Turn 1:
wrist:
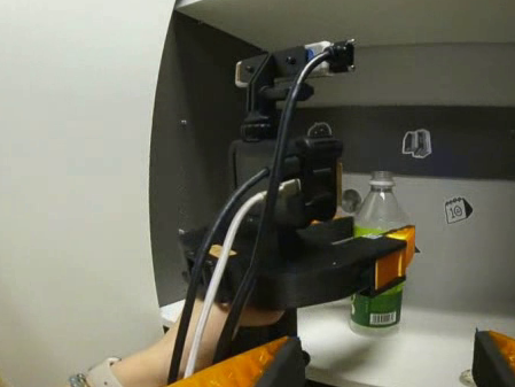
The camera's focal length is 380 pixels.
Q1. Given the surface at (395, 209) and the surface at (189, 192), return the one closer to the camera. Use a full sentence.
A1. The nearer to the camera, of the surface at (395, 209) and the surface at (189, 192), is the surface at (395, 209).

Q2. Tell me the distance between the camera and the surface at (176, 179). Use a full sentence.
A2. The distance from the camera to the surface at (176, 179) is 47.2 centimeters.

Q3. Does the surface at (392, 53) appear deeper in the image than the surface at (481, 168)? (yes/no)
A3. Yes

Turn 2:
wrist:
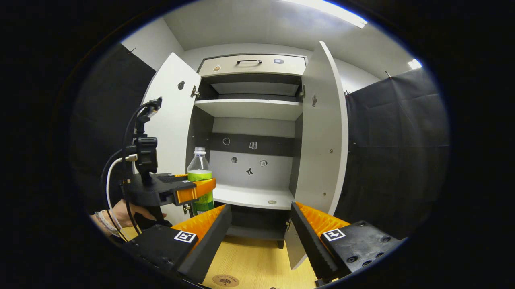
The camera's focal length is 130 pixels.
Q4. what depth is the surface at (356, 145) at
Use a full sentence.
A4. Along the camera's viewing axis, the surface at (356, 145) is 89.1 centimeters out.

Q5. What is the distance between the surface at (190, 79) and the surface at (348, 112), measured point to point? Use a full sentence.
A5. The distance separating the surface at (190, 79) and the surface at (348, 112) is roughly 133.7 centimeters.

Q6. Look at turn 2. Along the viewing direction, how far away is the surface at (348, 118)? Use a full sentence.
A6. Judging by eye, the surface at (348, 118) is 101.5 centimeters from the camera.

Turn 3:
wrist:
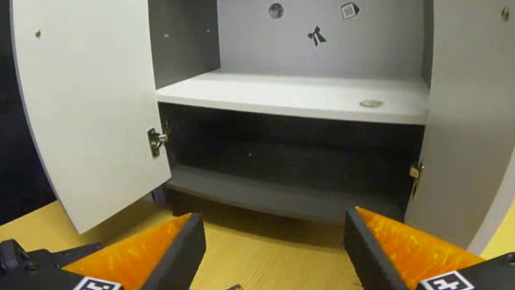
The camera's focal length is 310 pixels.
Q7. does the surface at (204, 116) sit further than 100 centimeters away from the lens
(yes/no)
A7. No

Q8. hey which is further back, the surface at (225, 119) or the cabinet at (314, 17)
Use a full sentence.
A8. Of the surface at (225, 119) and the cabinet at (314, 17), the camera is farther from the surface at (225, 119).

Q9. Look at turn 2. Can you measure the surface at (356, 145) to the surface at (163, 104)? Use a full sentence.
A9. Between the surface at (356, 145) and the surface at (163, 104), the distance is 131.9 centimeters.

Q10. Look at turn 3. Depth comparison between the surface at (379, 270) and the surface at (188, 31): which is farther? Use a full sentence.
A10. Comparing how far the surface at (379, 270) and the surface at (188, 31) are from the camera, the farther is the surface at (188, 31).

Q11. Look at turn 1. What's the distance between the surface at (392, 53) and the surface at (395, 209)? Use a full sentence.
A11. Between the surface at (392, 53) and the surface at (395, 209), the distance is 28.6 centimeters.

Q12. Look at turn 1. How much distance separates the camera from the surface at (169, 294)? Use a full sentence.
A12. The camera's distance to the surface at (169, 294) comes out to 47.1 centimeters.

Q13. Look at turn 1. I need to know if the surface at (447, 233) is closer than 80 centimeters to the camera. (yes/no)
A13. Yes

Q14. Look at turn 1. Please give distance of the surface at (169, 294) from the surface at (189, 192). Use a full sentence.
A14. The distance of the surface at (169, 294) from the surface at (189, 192) is about 15.7 centimeters.

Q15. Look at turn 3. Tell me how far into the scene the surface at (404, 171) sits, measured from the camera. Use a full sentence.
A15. Judging by eye, the surface at (404, 171) is 60.7 centimeters from the camera.

